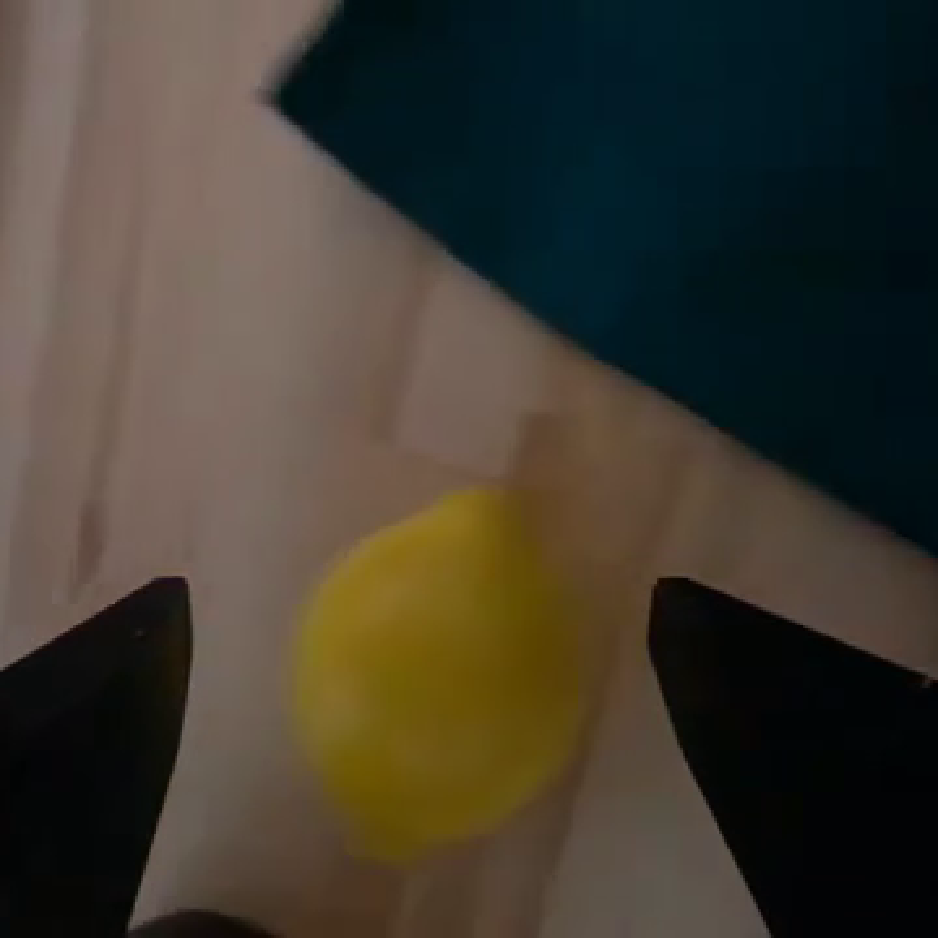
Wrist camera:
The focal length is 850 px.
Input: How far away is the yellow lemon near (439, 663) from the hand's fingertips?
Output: About 1.0 centimeters.
